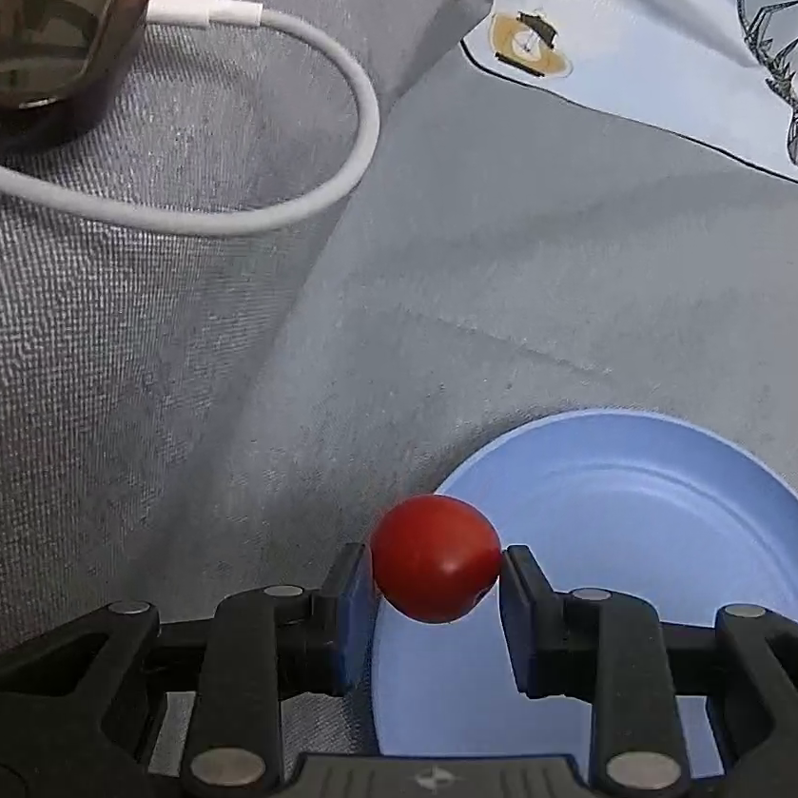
(1) With the red tomato near (437, 554) as the goal, is the required motion of the blue plate near (637, 503) to the left or to the right in the image? Format: JSON
Solution: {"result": "left"}
(2) Quick one: is the blue plate near (637, 503) closer to the lens than the red tomato near (437, 554), or farther? Format: JSON
Solution: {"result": "farther"}
(3) In terms of width, is the red tomato near (437, 554) smaller than 10 mm? Format: JSON
Solution: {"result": false}
